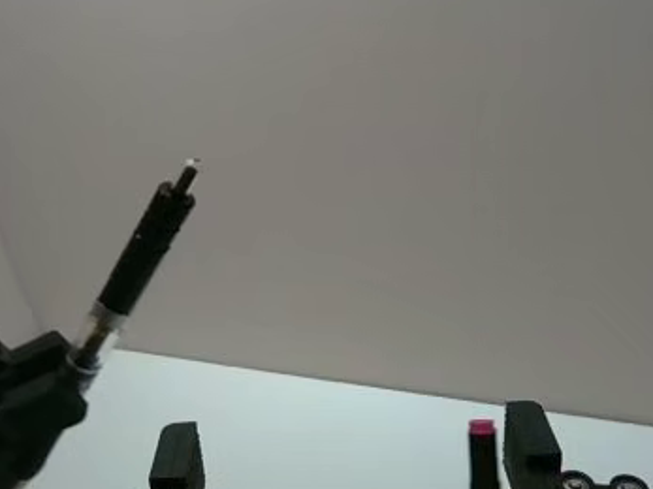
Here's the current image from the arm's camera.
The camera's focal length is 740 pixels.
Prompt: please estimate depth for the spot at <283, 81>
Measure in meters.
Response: about 0.615 meters

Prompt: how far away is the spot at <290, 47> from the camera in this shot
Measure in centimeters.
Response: about 59.6 centimeters

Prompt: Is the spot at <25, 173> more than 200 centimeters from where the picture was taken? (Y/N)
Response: N

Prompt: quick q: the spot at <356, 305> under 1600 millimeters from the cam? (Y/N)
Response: Y

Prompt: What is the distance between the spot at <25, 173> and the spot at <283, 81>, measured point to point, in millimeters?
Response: about 427 millimeters

